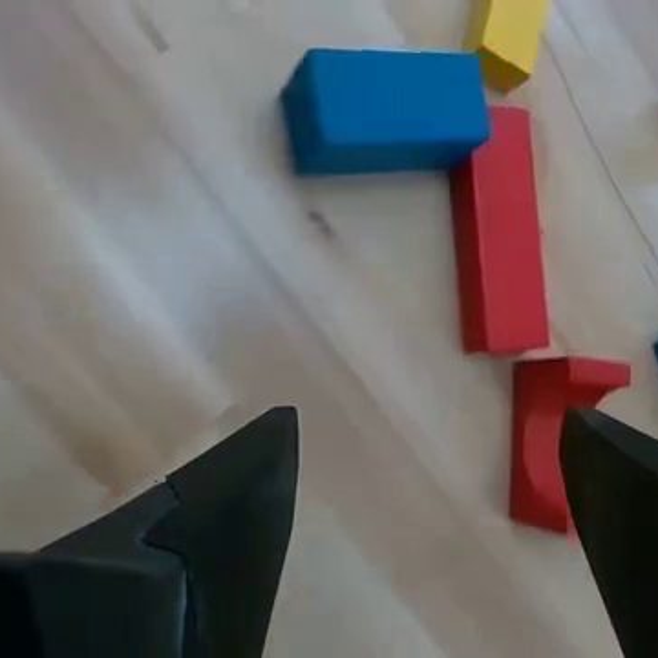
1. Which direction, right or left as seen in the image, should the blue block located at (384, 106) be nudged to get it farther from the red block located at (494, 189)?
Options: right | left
left
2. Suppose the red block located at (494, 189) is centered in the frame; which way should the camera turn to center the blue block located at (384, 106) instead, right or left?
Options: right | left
left
